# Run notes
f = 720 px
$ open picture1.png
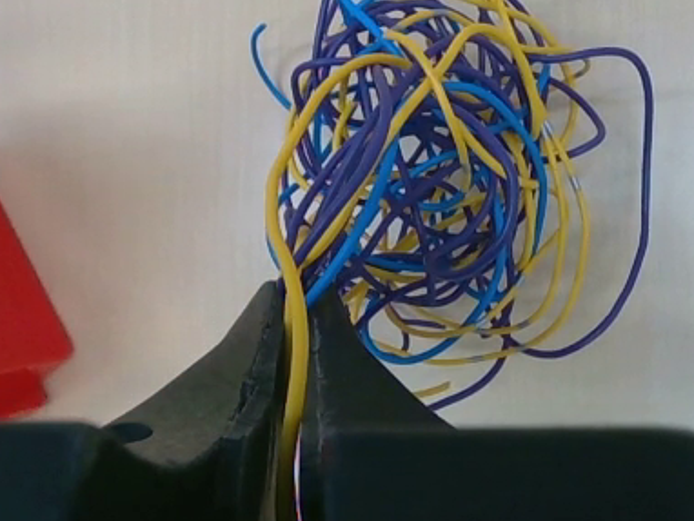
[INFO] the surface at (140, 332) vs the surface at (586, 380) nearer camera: the surface at (586, 380)
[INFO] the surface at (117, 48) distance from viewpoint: 26.6 centimeters
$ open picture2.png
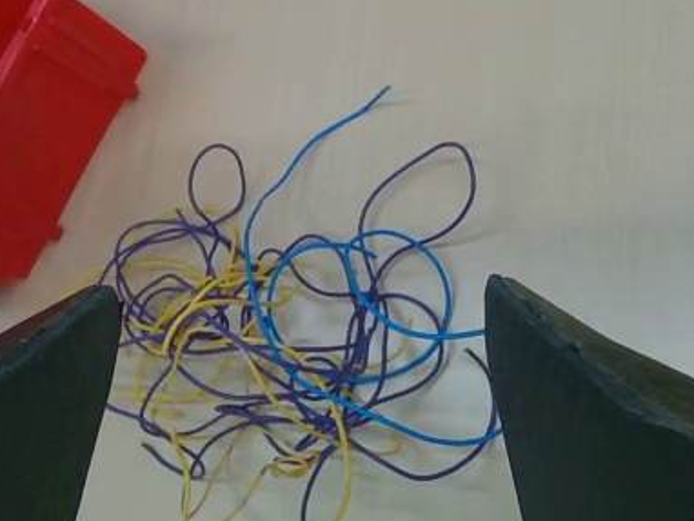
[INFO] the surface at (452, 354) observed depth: 28.9 centimeters
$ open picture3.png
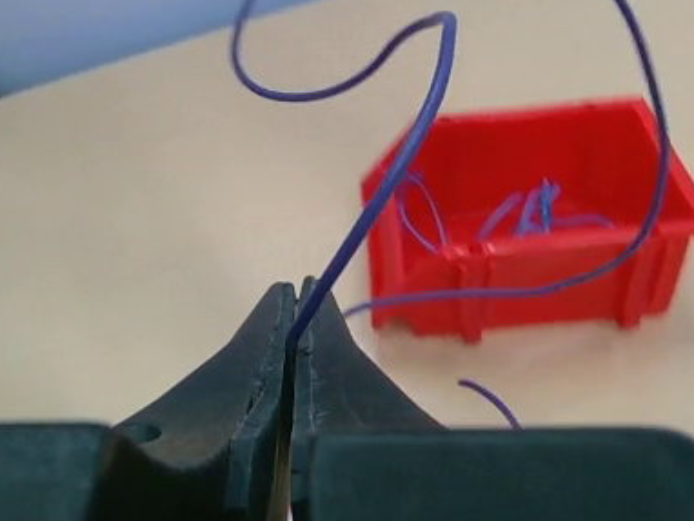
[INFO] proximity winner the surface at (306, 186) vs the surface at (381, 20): the surface at (306, 186)
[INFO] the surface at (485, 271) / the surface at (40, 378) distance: 26.8 centimeters
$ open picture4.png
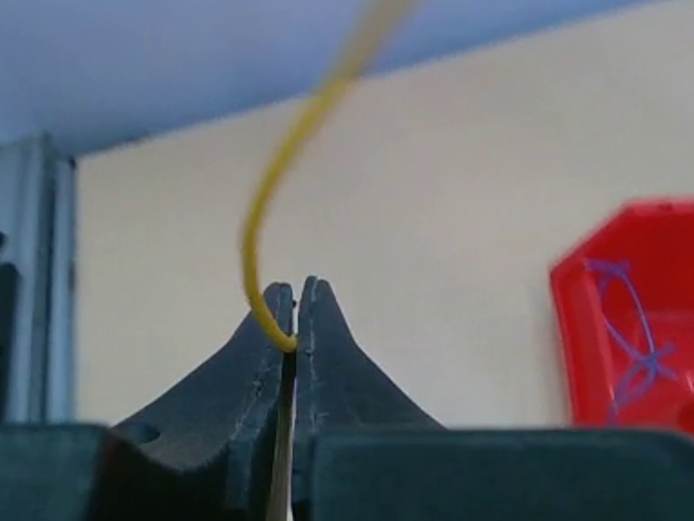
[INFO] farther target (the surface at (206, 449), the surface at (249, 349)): the surface at (249, 349)
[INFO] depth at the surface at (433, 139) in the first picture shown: 16.7 centimeters
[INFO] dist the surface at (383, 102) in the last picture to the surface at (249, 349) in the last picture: 51.6 centimeters
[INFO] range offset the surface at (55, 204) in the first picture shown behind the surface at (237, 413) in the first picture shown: 19.5 centimeters
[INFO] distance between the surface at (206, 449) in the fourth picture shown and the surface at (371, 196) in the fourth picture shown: 44.7 centimeters
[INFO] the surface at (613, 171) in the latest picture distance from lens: 49.5 centimeters
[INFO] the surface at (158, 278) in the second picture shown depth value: 35.7 centimeters
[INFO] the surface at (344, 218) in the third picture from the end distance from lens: 32.3 centimeters
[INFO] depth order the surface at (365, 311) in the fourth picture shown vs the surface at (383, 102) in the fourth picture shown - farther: the surface at (383, 102) in the fourth picture shown
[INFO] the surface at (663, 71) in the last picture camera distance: 57.5 centimeters
